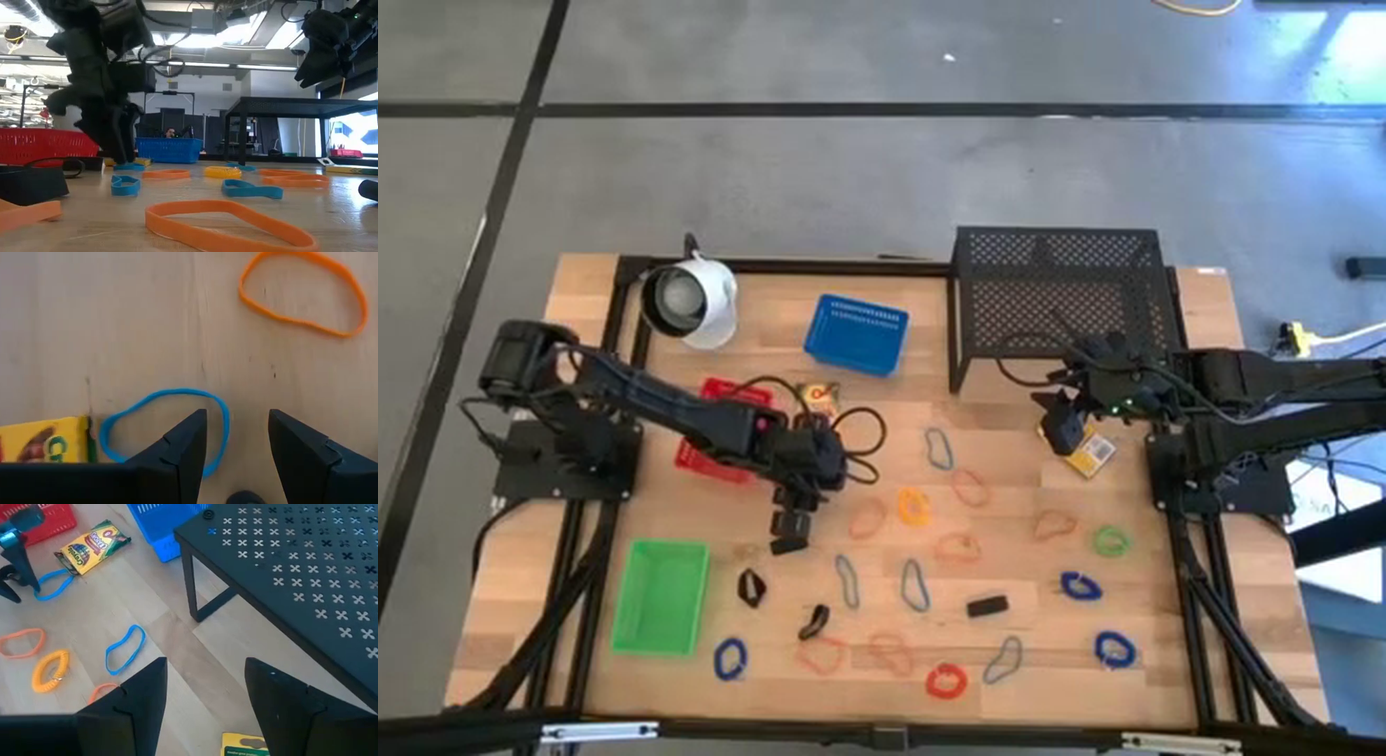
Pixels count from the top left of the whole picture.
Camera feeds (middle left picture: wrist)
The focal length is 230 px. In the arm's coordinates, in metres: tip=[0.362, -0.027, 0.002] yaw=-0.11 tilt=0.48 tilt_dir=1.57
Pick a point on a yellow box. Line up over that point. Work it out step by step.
Yellow box: pixel (35, 441)
Where the gripper would land: (236, 418)
Error right in the image ≈ -0.101 m
Error up in the image ≈ -0.011 m
Image right, in the arm's axes = (cos(yaw), sin(yaw)) = (cos(-0.11), sin(-0.11)) = (0.994, -0.110)
Image up, in the arm's axes = (-sin(yaw), cos(yaw)) = (0.110, 0.994)
Move = error right * image right + error up * image up = -0.101 * (0.994, -0.110) + (-0.011) * (0.110, 0.994) = (-0.102, 0.000) m
New position = tip + move = (0.362, -0.027) + (-0.102, 0.000) = (0.260, -0.027) m
Length of the move = sqrt((-0.102)^2 + 0.000^2) = 0.102 m
Lined up before the move (within 0.02 m)? 0.102 >= 0.02, so no
